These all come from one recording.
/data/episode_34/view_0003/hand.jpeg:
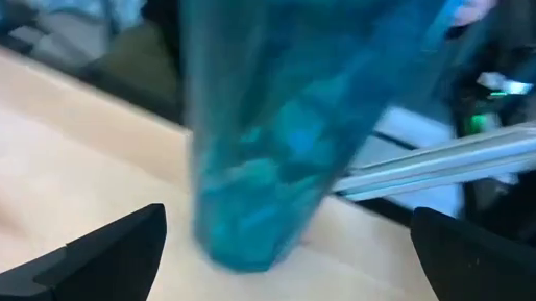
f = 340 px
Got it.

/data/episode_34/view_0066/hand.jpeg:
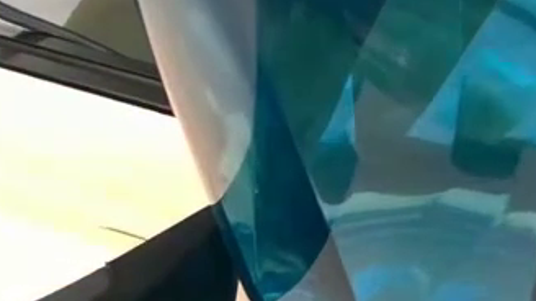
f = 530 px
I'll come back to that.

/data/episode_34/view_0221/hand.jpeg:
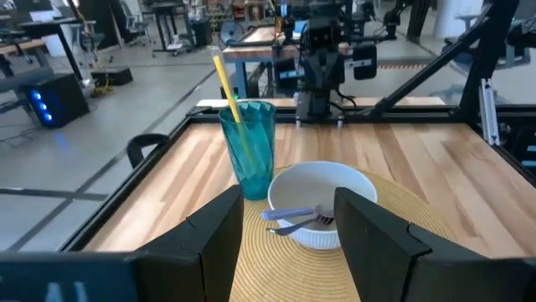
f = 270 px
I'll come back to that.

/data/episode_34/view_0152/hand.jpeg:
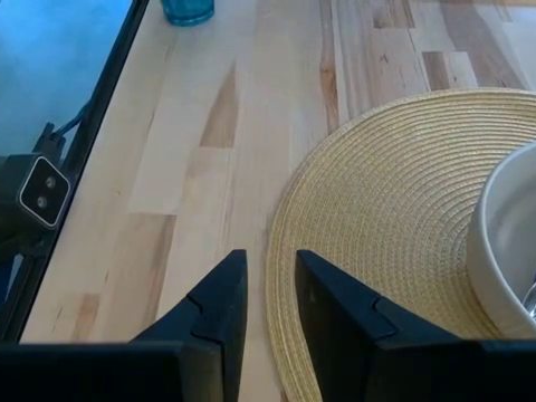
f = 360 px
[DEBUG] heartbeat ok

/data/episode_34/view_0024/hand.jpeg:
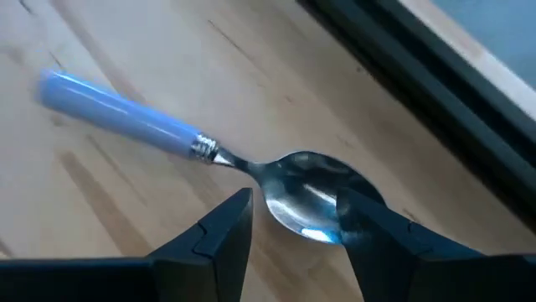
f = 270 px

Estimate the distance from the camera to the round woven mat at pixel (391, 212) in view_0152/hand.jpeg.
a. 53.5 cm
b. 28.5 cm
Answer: b. 28.5 cm
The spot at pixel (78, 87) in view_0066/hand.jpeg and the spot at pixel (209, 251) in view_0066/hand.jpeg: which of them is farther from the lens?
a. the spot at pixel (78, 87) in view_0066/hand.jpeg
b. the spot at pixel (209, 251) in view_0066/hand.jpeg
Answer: a. the spot at pixel (78, 87) in view_0066/hand.jpeg
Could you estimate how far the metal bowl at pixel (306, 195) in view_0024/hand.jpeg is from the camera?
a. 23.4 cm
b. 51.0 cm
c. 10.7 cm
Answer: c. 10.7 cm
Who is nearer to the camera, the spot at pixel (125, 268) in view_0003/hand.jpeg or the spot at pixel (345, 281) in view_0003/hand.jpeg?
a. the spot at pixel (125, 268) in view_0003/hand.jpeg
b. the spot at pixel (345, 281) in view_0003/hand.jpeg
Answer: a. the spot at pixel (125, 268) in view_0003/hand.jpeg
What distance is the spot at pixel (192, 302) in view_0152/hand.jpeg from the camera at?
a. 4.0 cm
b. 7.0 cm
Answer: b. 7.0 cm
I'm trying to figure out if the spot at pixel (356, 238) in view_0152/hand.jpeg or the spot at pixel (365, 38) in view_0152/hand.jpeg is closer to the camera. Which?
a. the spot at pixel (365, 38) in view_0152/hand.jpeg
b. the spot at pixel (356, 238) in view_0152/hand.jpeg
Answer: b. the spot at pixel (356, 238) in view_0152/hand.jpeg
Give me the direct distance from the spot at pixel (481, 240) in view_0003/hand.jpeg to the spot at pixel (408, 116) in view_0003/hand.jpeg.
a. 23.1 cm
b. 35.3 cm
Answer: b. 35.3 cm
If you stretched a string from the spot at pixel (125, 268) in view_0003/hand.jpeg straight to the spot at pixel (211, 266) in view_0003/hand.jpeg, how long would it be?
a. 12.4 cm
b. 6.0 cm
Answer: a. 12.4 cm
